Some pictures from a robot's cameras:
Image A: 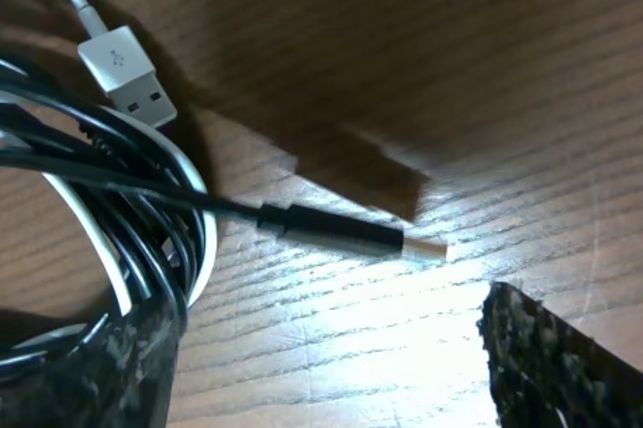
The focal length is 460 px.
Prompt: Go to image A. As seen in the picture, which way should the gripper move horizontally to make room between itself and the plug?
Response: right

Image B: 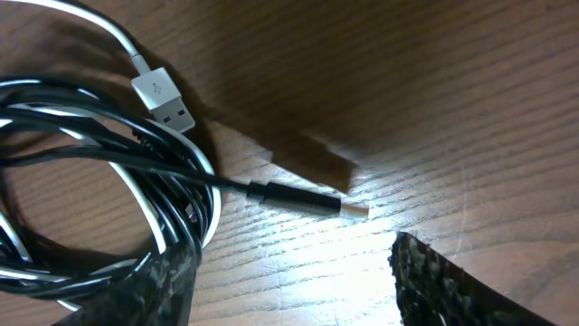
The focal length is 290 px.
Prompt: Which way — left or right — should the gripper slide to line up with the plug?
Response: left

